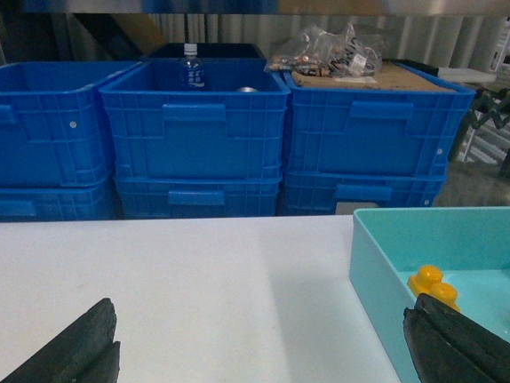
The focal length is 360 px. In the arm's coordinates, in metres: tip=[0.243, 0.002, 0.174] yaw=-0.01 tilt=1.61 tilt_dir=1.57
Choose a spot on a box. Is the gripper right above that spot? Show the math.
Box: at (368, 267)
Spot straight below the gripper: below the image
Offset right in the image ≈ 0.145 m
Offset up in the image ≈ 0.264 m
Image right, in the arm's axes = (cos(yaw), sin(yaw)) = (cos(-0.01), sin(-0.01)) = (1.000, -0.010)
Image up, in the arm's axes = (-sin(yaw), cos(yaw)) = (0.010, 1.000)
Move = offset right × image right + offset up × image up = 0.145 × (1.000, -0.010) + 0.264 × (0.010, 1.000) = (0.148, 0.263) m
Target = tip + move = (0.243, 0.002) + (0.148, 0.263) = (0.391, 0.265) m
Distance to move = √(0.148² + 0.263²) = 0.302 m
Lined up (within 0.02 m)? 0.302 ≥ 0.02, so no
